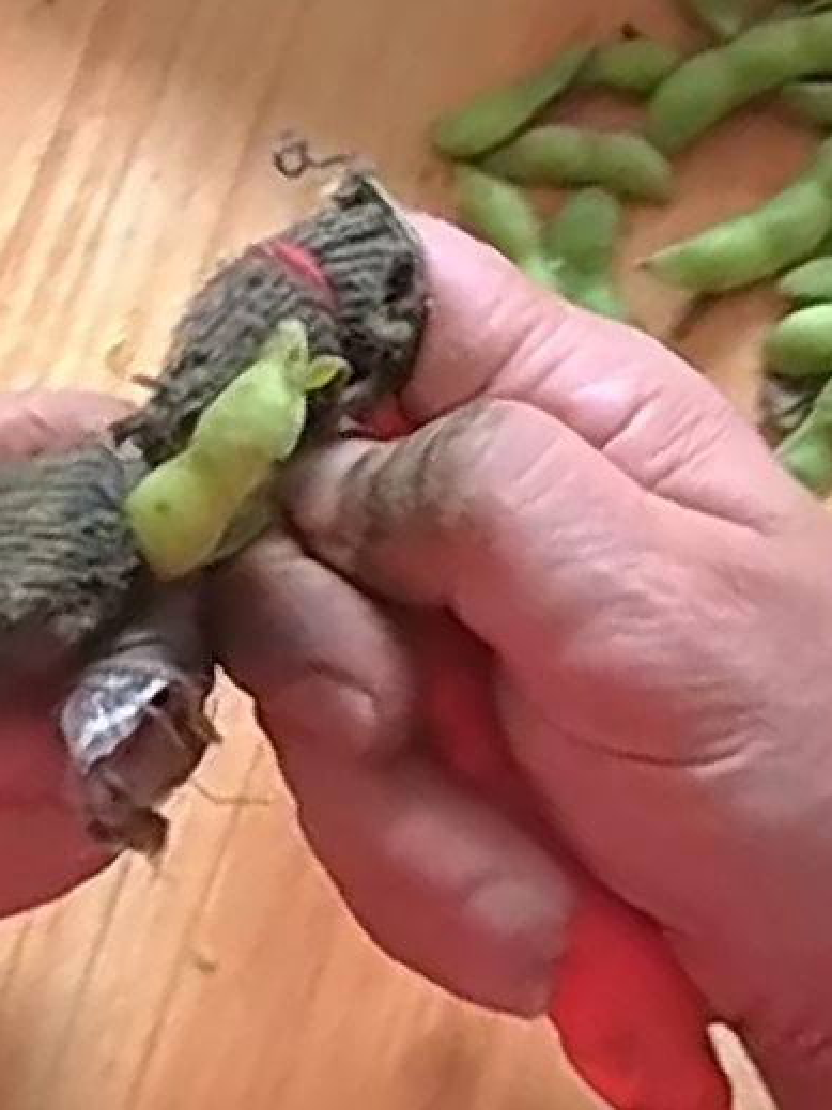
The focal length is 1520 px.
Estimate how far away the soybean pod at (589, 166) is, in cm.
30.6
